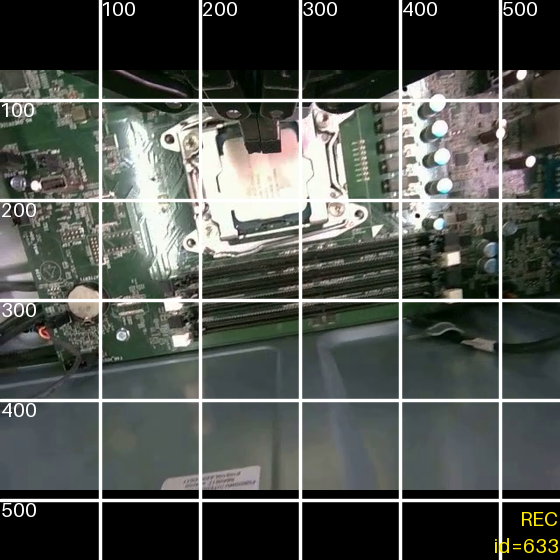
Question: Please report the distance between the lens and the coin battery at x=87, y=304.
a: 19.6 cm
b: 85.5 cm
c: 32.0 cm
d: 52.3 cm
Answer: a

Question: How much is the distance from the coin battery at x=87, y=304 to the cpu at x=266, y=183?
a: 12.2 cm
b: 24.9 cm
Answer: a

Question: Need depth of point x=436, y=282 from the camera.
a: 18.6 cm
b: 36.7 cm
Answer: a

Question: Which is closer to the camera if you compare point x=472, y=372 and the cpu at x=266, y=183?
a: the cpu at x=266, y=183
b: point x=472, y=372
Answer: b

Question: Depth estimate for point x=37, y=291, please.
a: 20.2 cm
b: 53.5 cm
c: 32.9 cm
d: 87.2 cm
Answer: a

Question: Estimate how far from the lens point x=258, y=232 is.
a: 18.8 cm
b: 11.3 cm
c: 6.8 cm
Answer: a

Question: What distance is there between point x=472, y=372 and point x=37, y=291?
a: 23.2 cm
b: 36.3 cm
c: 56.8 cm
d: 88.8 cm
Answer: a

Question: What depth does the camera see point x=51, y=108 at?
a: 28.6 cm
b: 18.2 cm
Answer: b

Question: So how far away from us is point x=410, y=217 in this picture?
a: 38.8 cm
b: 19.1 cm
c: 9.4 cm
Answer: b

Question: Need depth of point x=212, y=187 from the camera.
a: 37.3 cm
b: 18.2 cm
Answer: b

